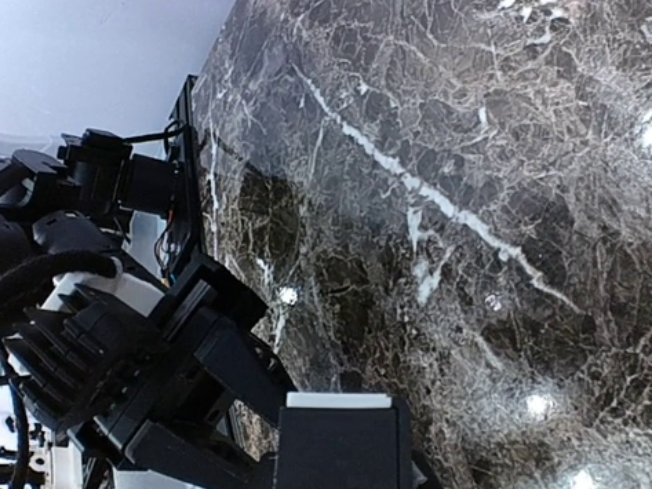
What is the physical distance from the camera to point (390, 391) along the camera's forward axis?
198 mm

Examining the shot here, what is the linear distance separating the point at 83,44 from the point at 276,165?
0.428 m

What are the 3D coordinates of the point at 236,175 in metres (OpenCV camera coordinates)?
(-0.077, -0.059, 0.396)

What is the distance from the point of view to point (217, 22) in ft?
1.906

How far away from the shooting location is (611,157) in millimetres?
131

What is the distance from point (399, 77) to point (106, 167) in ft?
1.096

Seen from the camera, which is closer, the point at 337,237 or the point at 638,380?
the point at 638,380

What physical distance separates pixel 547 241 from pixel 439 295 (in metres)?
0.053

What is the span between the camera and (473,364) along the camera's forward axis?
0.165 m

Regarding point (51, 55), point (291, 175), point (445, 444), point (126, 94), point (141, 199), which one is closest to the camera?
point (445, 444)

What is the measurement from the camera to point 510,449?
0.143 meters

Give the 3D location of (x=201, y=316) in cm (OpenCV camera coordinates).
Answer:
(-4.8, 2.8, 17.6)

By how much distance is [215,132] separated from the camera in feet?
1.531

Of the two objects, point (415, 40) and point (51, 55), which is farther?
point (51, 55)

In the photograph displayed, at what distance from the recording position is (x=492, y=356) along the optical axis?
15.9cm

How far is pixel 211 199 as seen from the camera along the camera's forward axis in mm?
440

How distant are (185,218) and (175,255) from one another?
4.1cm

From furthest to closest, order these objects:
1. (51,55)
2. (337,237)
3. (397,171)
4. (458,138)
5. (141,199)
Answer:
1. (51,55)
2. (141,199)
3. (337,237)
4. (397,171)
5. (458,138)

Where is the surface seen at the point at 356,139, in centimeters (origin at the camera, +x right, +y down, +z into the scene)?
(1.6, -5.7, 25.4)

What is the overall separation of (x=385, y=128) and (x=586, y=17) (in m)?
0.115

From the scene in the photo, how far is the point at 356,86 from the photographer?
263 millimetres

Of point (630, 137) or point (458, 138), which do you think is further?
point (458, 138)

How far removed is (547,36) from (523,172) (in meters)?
0.056
